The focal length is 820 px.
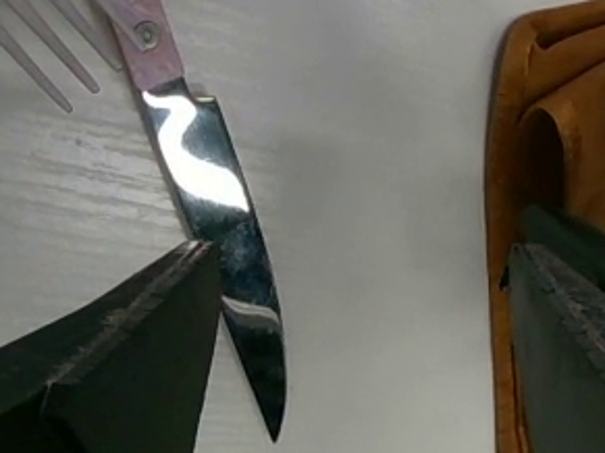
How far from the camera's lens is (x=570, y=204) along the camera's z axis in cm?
25.8

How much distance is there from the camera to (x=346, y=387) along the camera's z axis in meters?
0.265

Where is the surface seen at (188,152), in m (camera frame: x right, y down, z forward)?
(-0.028, -0.018, 0.205)

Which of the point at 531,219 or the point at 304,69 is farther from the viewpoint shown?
the point at 531,219

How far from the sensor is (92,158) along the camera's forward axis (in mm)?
196

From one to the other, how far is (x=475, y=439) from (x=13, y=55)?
216 millimetres

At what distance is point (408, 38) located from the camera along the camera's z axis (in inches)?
8.73

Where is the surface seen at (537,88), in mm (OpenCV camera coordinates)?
(74, -43, 247)

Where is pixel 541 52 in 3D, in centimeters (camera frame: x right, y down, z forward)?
(7.4, -5.3, 24.2)

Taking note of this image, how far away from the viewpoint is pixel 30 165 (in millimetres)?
190

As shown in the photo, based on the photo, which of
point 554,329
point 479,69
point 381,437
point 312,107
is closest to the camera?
point 554,329

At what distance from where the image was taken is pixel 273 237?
0.229 metres

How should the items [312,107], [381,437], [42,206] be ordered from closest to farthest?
[42,206] < [312,107] < [381,437]

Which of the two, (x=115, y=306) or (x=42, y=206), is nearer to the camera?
(x=115, y=306)

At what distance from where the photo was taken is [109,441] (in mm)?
96

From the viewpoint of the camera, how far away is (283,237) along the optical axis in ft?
0.756

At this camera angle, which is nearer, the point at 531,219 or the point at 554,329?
the point at 554,329

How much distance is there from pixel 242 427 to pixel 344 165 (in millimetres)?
85

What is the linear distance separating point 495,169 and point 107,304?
0.543 ft

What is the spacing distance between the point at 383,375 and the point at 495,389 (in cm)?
5.5

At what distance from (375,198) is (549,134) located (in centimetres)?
6.3

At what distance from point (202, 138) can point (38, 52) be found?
43mm

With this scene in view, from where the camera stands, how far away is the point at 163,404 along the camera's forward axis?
11.7 cm
